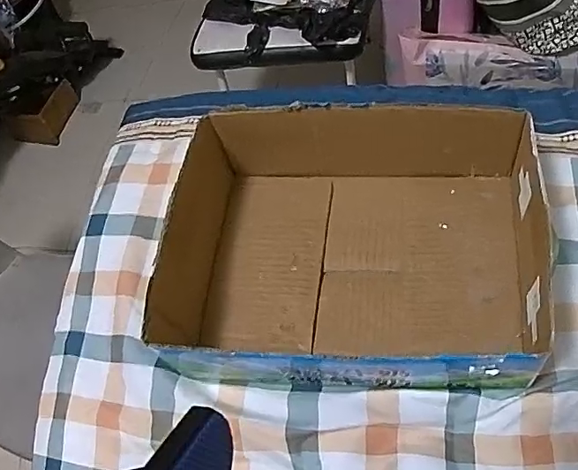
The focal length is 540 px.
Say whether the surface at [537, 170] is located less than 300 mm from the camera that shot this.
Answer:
no
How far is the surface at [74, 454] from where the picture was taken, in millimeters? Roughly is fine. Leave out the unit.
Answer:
514
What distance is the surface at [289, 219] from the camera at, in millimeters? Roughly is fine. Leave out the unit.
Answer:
595
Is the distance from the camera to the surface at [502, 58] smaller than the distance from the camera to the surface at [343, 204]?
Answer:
no
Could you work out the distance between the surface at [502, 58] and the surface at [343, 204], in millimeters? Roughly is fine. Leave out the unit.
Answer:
812
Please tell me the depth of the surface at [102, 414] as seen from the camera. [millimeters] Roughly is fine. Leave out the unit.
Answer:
530
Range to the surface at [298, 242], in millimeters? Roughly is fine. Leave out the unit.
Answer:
579
